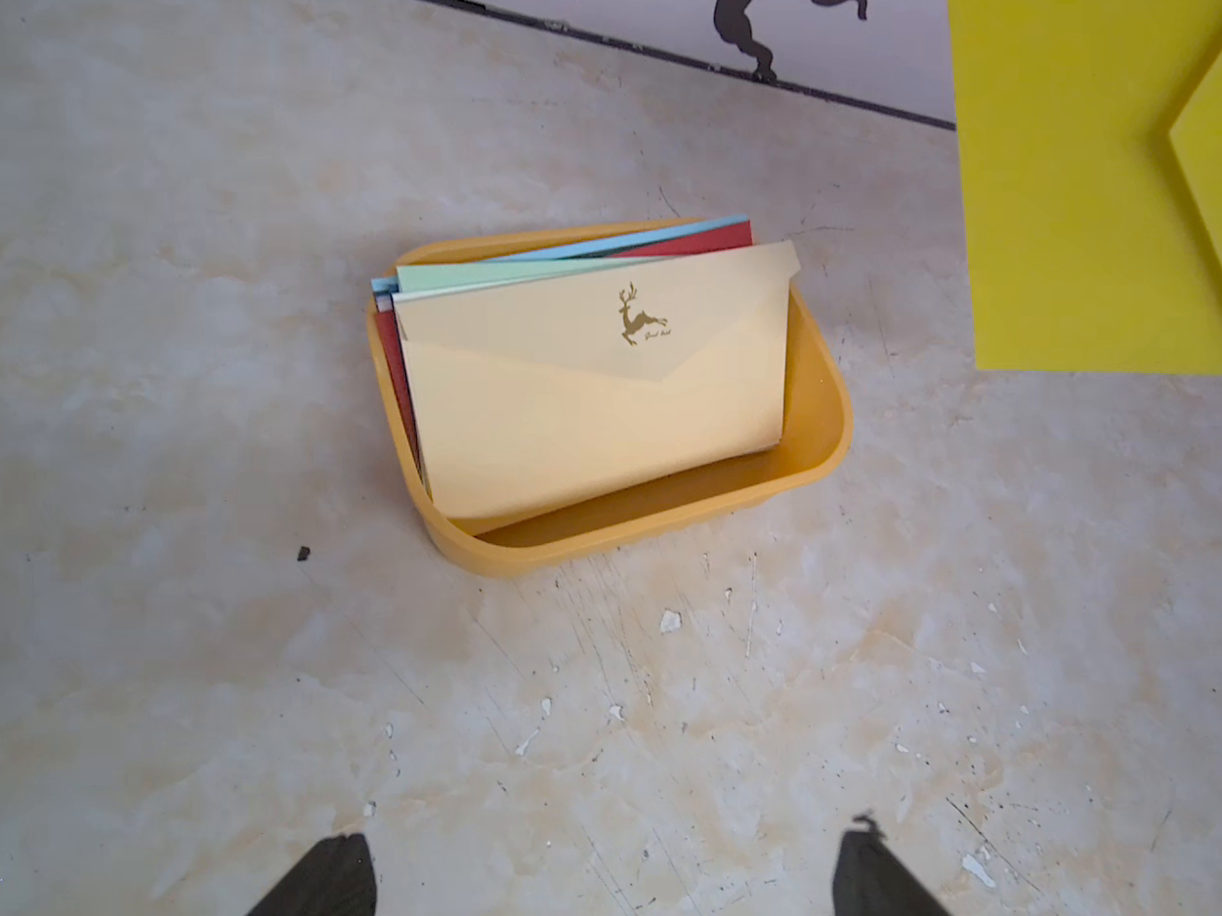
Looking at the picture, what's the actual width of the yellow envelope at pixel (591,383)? Approximately 104mm
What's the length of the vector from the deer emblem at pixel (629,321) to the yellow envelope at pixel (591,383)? Approximately 35mm
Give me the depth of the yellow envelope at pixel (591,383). Approximately 322mm
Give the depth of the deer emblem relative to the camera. Approximately 325mm
